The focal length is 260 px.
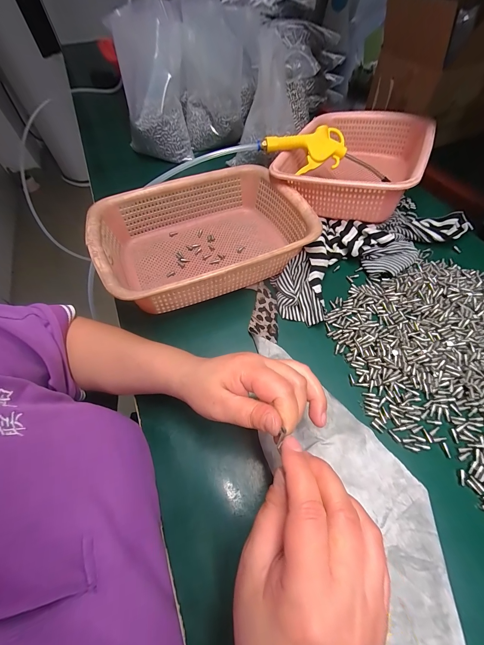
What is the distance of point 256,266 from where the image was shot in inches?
13.48

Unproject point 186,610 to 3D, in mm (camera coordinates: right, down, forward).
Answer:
(-45, 233, 214)

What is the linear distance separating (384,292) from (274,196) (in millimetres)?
228

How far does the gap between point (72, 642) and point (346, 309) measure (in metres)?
0.380

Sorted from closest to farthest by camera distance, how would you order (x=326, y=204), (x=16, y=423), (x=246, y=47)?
(x=16, y=423), (x=326, y=204), (x=246, y=47)

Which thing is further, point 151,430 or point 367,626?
point 151,430

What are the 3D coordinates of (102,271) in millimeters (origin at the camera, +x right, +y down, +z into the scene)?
(-163, -60, 310)

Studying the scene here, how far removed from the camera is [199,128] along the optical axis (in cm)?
59.1

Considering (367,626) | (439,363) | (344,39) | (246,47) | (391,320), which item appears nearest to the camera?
(367,626)

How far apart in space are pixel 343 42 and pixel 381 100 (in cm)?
45.4

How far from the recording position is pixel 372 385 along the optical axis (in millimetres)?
304

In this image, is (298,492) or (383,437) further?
(383,437)

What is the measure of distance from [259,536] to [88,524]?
125mm

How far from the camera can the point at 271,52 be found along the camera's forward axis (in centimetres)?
39.0

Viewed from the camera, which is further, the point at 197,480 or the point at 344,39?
the point at 344,39

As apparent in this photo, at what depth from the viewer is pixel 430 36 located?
43.9 cm

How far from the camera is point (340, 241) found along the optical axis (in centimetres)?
40.3

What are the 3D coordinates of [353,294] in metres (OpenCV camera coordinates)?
(0.159, -0.040, 0.378)

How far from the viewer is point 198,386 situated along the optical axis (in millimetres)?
219

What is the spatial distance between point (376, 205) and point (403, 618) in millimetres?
440

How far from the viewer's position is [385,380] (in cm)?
30.5

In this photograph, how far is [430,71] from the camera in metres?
0.467

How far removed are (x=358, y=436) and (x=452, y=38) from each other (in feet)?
2.078
